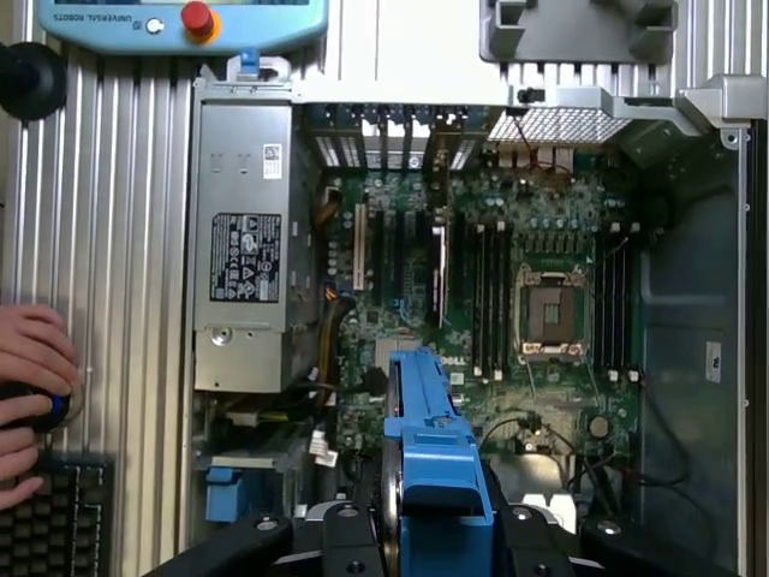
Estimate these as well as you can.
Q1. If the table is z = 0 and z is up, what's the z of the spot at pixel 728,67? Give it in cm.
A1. roughly 0.0 centimeters

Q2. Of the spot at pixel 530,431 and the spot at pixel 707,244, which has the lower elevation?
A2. the spot at pixel 530,431

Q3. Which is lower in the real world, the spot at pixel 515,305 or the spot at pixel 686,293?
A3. the spot at pixel 515,305

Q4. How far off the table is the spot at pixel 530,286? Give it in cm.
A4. roughly 1.9 centimeters

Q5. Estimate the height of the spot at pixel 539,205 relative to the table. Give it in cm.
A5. roughly 1.7 centimeters

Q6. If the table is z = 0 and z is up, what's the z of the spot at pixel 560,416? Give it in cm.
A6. roughly 1.8 centimeters

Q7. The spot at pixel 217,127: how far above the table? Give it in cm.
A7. roughly 17.0 centimeters

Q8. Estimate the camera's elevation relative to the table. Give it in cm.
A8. roughly 50.7 centimeters

